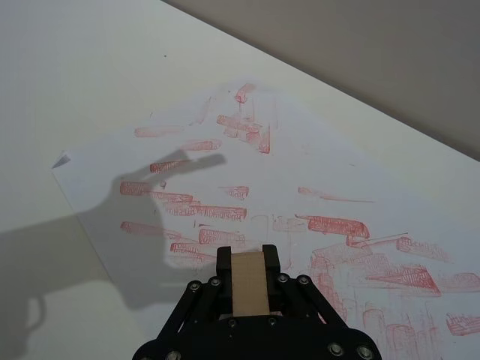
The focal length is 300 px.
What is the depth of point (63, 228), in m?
0.202
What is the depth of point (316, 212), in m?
0.214
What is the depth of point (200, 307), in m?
0.129
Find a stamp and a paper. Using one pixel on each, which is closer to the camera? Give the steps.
Stamp: at (249, 287), depth ≈ 14.5 cm
Paper: at (188, 142), depth ≈ 25.2 cm
Depths: 14.5 < 25.2
Closer to the camera: stamp
